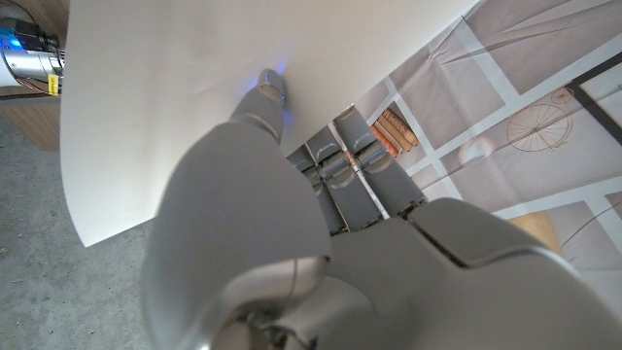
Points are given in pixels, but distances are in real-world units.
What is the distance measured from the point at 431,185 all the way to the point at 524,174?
15.1 centimetres

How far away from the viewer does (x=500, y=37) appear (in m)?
0.328

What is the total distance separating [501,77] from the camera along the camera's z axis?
0.339 metres

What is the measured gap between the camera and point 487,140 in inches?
14.76

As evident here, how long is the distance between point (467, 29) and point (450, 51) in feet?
0.112

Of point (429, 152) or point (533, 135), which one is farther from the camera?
point (429, 152)

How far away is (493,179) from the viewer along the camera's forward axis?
38.2 centimetres

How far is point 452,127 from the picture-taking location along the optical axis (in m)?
0.415

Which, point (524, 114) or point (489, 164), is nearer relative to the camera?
point (524, 114)

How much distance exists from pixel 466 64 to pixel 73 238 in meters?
1.055

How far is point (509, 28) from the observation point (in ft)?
1.043

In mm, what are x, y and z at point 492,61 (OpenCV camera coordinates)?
(295, -173, 343)

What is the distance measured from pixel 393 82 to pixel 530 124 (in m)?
0.250

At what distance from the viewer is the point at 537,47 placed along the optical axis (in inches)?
11.81

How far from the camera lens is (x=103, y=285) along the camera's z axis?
0.632 meters

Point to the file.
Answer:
(176, 88)

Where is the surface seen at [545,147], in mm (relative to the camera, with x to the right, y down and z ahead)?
(354, -45, 320)

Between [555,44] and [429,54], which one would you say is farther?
[429,54]
